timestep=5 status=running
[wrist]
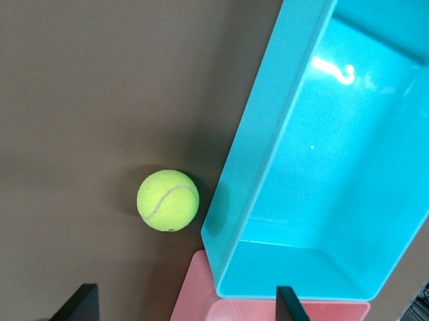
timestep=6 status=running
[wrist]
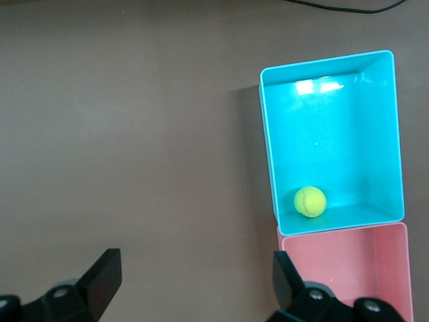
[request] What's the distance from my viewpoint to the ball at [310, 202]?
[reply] 536 millimetres.
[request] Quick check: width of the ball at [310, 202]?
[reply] 66 millimetres.
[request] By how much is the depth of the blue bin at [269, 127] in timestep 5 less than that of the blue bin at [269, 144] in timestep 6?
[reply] 208 millimetres.
